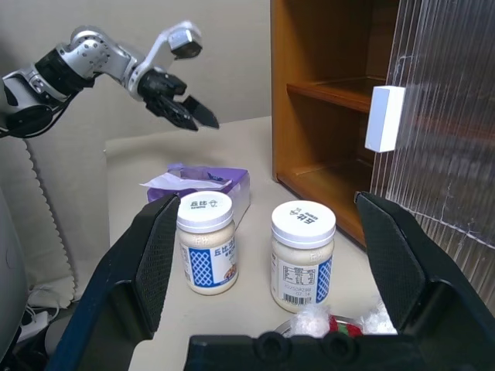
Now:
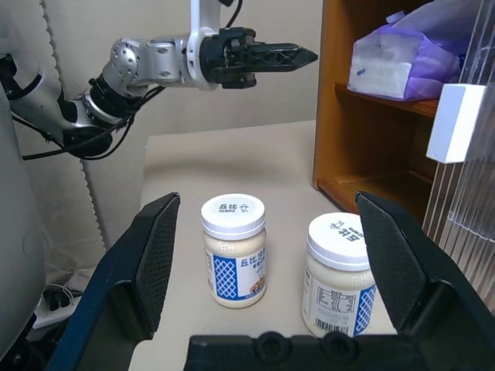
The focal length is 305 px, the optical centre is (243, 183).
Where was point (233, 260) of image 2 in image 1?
[208, 250]
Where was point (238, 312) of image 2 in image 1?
[215, 298]
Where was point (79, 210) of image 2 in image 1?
[36, 221]
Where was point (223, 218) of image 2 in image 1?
[195, 214]
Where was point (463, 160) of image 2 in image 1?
[393, 149]
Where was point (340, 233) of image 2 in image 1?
[298, 217]
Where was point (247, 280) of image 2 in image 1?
[221, 268]
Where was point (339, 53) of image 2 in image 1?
[288, 56]
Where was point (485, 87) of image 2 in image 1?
[404, 89]
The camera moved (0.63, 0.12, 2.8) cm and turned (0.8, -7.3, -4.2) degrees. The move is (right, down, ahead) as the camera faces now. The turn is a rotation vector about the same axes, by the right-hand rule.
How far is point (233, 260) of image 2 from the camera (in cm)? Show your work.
Same point in image 1: (208, 250)
Lens distortion: small
With the camera's turn undone = (208, 250) rotated by (-0.8, 7.3, 4.2) degrees = (242, 253)
Parallax in x = 242 - 233 = 9 px, too small to triangulate
Estimated depth ≈ 24.2 cm
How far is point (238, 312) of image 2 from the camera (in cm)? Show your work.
Same point in image 1: (215, 298)
Lens distortion: small
With the camera's turn undone = (215, 298) rotated by (-0.8, 7.3, 4.2) degrees = (245, 301)
Parallax in y = 301 - 312 = -11 px
Pixels from centre = 301 - 183 = 118 px
Depth = (focal length · move down - pixels from centre · move ahead) / parallax = (305 · 0.12 - 118 · 2.8) / (-11) = (36.6 - 330.4) / (-11) = -293.8 / (-11) = 26.7 cm
